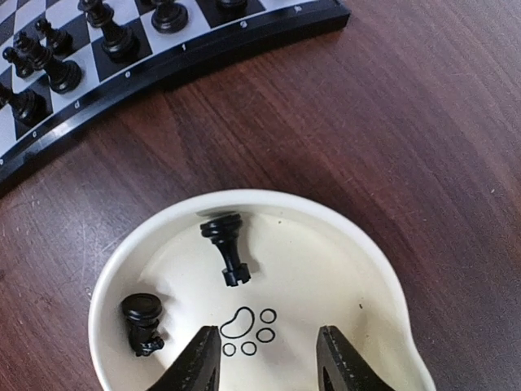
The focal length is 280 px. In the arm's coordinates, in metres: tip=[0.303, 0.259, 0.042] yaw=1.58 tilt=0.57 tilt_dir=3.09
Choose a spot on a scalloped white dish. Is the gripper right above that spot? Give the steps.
Scalloped white dish: pixel (319, 270)
Where the gripper would land: (267, 323)
Gap right in the image ~ 0.024 m
Gap up in the image ~ 0.024 m
Image right, in the arm's axes = (cos(yaw), sin(yaw)) = (cos(1.58), sin(1.58)) = (-0.009, 1.000)
Image up, in the arm's axes = (-sin(yaw), cos(yaw)) = (-1.000, -0.009)
Move = gap right * image right + gap up * image up = 0.024 * (-0.009, 1.000) + 0.024 * (-1.000, -0.009) = (-0.024, 0.024) m
New position = tip + move = (0.303, 0.259) + (-0.024, 0.024) = (0.279, 0.283) m
Length of the move = sqrt((-0.024)**2 + 0.024**2) = 0.034 m
Lined up (within 0.02 m)? 0.034 >= 0.02, so no
